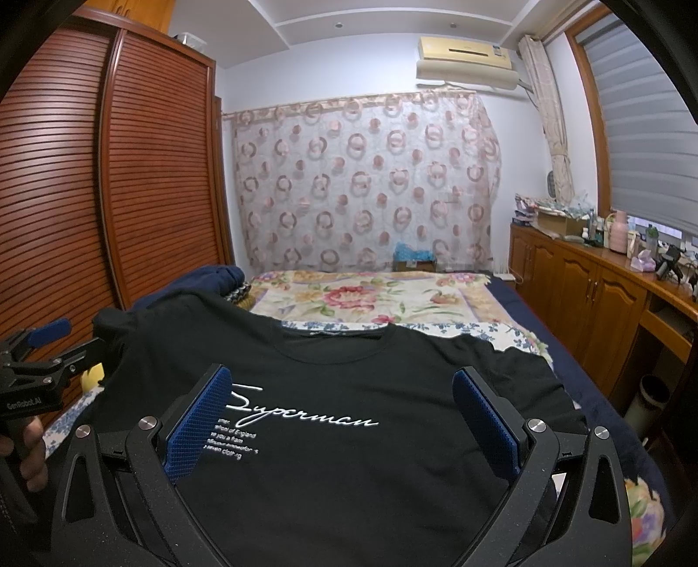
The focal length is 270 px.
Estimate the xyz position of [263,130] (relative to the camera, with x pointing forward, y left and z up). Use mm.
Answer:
(1985, 675, 1394)

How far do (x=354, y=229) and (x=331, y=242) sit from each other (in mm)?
220

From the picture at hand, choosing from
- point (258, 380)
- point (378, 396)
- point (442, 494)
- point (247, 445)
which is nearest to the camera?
point (442, 494)

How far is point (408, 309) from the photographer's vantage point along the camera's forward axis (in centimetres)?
113.8

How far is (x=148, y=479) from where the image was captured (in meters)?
0.041

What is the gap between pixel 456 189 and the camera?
1.917 m

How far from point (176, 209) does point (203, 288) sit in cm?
84.1

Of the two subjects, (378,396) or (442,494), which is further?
(378,396)

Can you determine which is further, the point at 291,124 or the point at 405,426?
the point at 291,124

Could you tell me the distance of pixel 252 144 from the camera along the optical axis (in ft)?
6.680

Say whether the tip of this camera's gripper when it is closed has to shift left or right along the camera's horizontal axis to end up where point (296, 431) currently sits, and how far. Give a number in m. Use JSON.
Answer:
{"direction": "left", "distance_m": 0.048}

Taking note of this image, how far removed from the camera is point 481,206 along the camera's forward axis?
6.253ft

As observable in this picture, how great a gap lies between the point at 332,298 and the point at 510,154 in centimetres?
194.4

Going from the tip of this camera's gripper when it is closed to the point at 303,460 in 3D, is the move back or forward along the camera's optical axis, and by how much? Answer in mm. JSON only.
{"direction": "forward", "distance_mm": 85}

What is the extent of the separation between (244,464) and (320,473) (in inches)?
2.91

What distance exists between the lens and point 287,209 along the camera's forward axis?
2.209 m

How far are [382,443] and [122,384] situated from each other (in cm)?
33.5

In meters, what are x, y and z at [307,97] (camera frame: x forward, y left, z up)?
(1.851, 0.286, 1.629)

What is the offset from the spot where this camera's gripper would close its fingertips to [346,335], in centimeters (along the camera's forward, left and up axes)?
(30.1, -0.8, -3.7)

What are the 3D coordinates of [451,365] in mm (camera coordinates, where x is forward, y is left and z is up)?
(325, -146, -100)

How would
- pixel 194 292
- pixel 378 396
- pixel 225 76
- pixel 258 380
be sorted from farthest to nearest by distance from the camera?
1. pixel 225 76
2. pixel 194 292
3. pixel 258 380
4. pixel 378 396

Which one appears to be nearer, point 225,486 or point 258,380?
point 225,486

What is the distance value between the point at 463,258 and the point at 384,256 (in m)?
0.676

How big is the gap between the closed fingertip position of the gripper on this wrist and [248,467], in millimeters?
175

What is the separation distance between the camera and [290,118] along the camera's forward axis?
6.319ft

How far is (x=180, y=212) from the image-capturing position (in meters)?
1.040

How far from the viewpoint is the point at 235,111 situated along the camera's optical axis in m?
1.947
